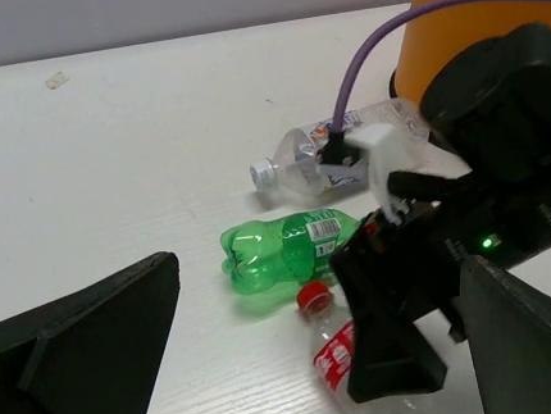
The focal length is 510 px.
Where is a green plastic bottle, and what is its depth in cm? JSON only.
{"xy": [288, 249], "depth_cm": 42.8}
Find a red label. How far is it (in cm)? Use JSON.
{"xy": [332, 363], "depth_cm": 39.6}
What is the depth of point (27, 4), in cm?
59.7
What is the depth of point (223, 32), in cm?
71.7
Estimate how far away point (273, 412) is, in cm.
39.6
